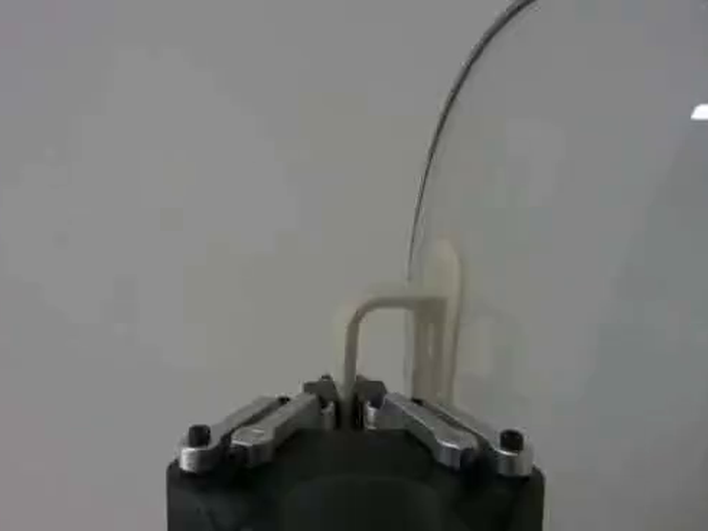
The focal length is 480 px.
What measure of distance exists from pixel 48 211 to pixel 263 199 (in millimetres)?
287

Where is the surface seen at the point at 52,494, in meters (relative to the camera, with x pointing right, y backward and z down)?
(-0.423, -0.633, 0.321)

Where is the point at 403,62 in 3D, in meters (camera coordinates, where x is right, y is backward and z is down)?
(0.054, -0.539, -0.228)

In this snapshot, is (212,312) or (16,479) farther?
(16,479)

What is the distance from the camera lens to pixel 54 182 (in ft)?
1.913

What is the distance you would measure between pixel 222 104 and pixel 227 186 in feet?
0.322

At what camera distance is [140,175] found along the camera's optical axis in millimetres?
572

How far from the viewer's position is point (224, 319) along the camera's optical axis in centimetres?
57.4

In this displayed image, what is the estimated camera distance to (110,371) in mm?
606

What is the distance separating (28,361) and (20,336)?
35mm

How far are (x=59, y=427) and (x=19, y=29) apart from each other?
530 millimetres

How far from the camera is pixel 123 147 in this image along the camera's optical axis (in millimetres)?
574

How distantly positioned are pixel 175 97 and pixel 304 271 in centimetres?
26.6

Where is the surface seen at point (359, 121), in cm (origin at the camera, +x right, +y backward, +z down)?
(0.6, -55.0, -16.5)

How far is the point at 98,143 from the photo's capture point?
1.892 feet

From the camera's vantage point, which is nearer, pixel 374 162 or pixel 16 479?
pixel 374 162

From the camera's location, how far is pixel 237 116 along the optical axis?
1.837 ft

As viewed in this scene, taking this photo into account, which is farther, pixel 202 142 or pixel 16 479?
pixel 16 479

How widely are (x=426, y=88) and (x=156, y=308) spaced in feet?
1.370

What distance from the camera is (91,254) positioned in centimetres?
58.2

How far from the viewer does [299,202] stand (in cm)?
56.2
